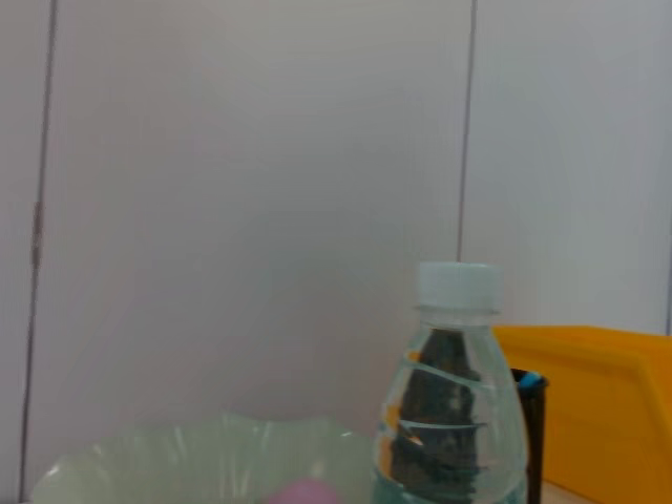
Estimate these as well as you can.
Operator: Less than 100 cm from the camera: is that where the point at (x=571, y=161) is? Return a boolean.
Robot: True
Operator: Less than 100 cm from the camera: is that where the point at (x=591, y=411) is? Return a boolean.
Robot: True
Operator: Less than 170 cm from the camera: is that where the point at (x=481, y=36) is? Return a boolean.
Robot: True
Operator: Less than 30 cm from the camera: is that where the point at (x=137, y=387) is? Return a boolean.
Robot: False
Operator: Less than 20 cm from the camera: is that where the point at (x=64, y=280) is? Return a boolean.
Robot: False
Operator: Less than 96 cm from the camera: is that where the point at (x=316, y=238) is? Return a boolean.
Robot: True
